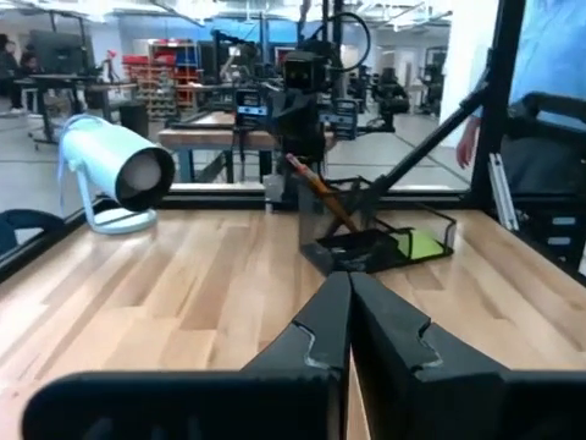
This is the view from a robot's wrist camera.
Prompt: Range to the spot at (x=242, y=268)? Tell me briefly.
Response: Estimated at 21.0 inches.

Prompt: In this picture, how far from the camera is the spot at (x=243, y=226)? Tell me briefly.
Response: Depth: 26.7 inches.

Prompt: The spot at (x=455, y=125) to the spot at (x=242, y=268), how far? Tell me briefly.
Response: Somewhere around 18.2 inches.

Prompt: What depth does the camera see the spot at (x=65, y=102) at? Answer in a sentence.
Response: Its depth is about 193.2 inches.

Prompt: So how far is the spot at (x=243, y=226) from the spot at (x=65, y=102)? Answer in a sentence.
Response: It's about 204.0 inches.

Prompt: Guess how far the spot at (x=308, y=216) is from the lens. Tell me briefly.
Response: 22.0 inches from the camera.

